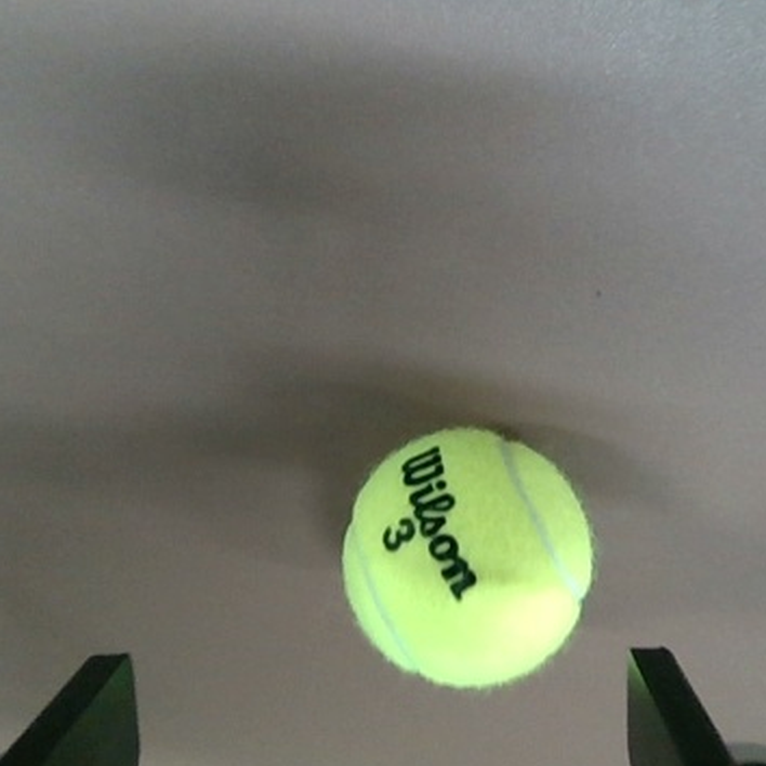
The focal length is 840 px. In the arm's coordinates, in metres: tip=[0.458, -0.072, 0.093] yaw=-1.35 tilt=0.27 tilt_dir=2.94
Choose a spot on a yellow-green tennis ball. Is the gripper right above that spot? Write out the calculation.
Yellow-green tennis ball: pixel (468, 535)
Spot straight below the gripper: (411, 545)
Offset right in the image ≈ 0.014 m
Offset up in the image ≈ 0.003 m
Image right, in the arm's axes = (cos(yaw), sin(yaw)) = (cos(-1.35), sin(-1.35)) = (0.219, -0.976)
Image up, in the arm's axes = (-sin(yaw), cos(yaw)) = (0.976, 0.219)
Move = offset right × image right + offset up × image up = 0.014 × (0.219, -0.976) + 0.003 × (0.976, 0.219) = (0.006, -0.013) m
Target = tip + move = (0.458, -0.072) + (0.006, -0.013) = (0.464, -0.085) m
Length of the move = √(0.006² + (-0.013)²) = 0.014 m
Lined up (within 0.02 m)? 0.014 < 0.02, so yes
